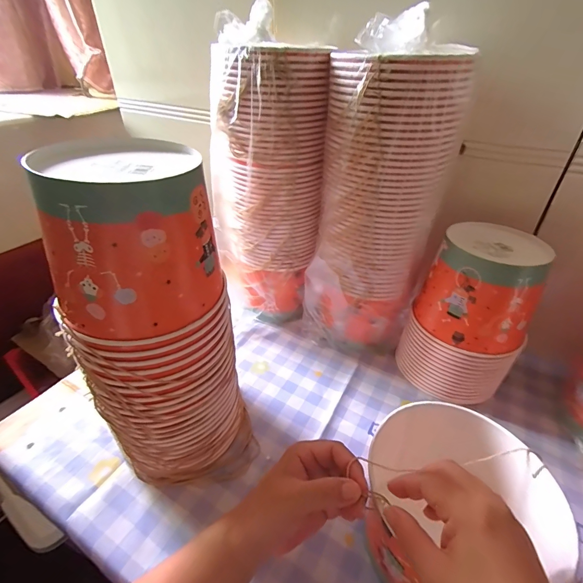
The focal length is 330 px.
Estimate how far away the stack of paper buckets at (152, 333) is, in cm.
36.4
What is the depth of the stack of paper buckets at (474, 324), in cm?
50.1
